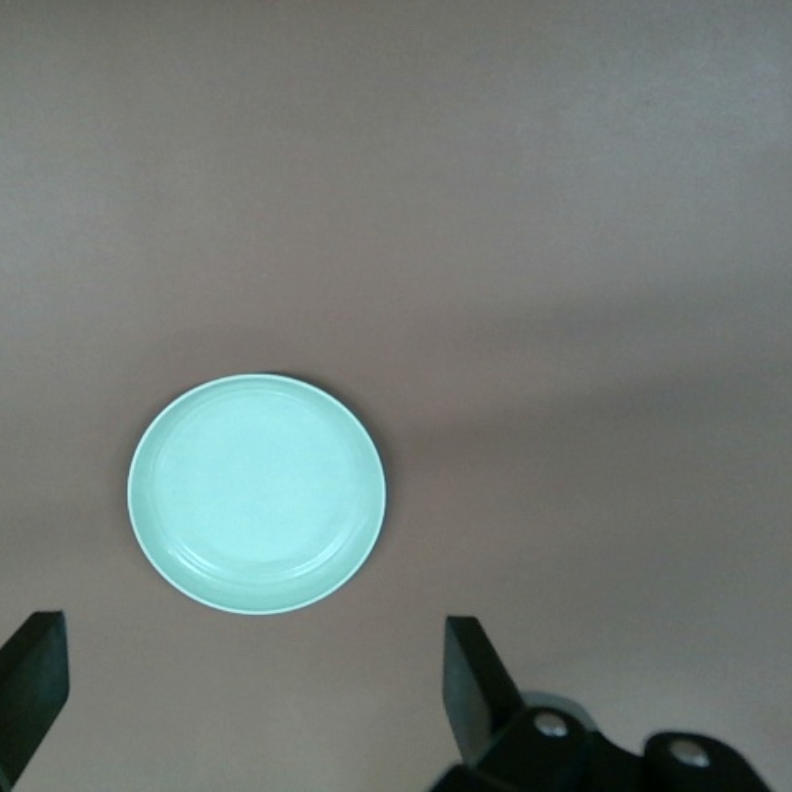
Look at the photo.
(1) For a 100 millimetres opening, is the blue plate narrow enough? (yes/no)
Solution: no
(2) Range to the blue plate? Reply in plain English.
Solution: It's 512 millimetres away.
